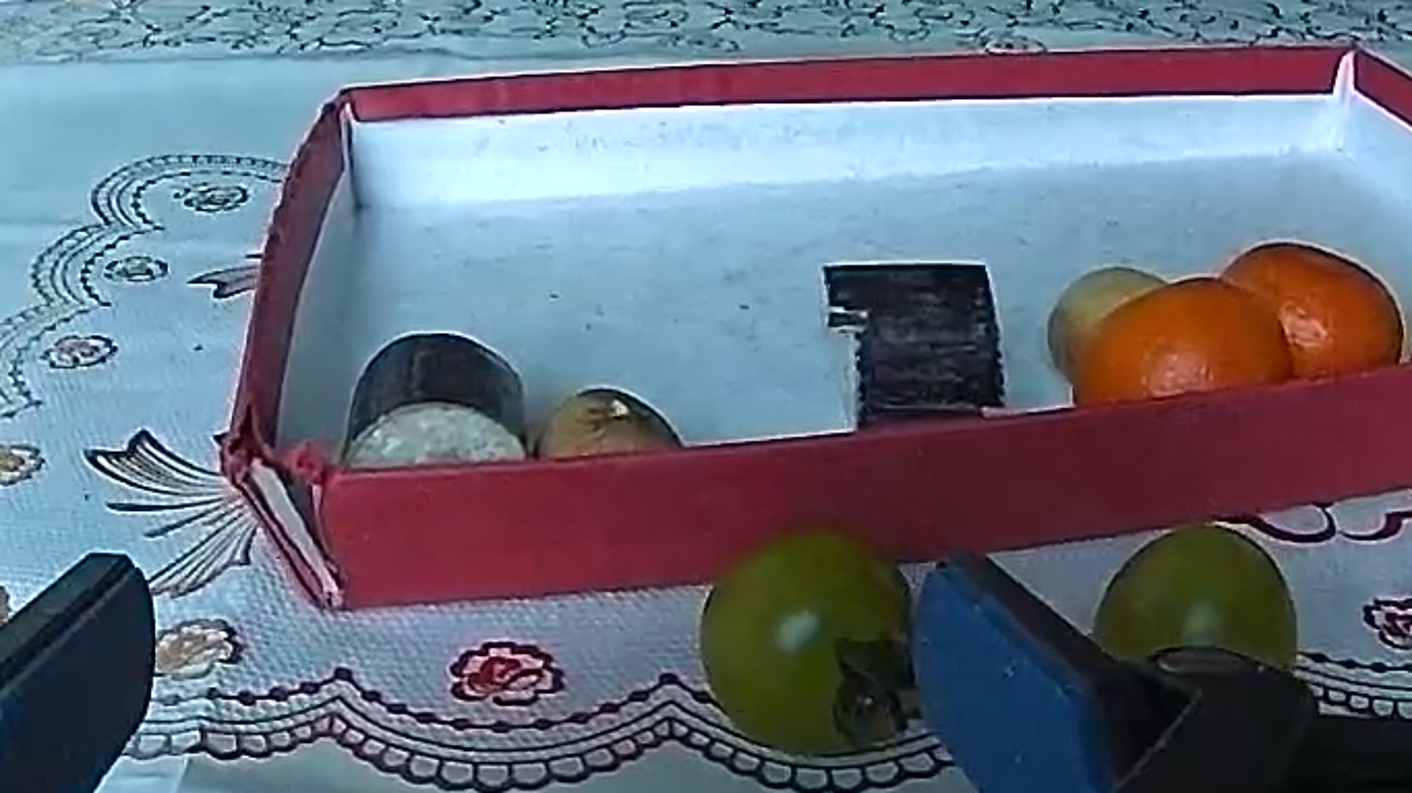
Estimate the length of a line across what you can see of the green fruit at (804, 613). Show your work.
Real span ≈ 3.2 cm
Edge pixels: (803, 535), (808, 753)
Span in the image = √((808 − 803)² + (753 − 535)²) = 218 px
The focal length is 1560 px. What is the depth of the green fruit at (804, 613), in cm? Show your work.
Distance = focal length × real span / span in the image = 1560 × 3.2 / 218 = 22.9 cm
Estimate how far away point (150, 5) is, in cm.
67.4
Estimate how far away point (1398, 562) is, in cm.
24.9
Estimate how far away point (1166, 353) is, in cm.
26.1
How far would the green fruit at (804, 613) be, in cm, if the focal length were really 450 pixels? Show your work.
Distance = focal length × real span / span in the image = 450 × 3.2 / 218 = 6.6 cm
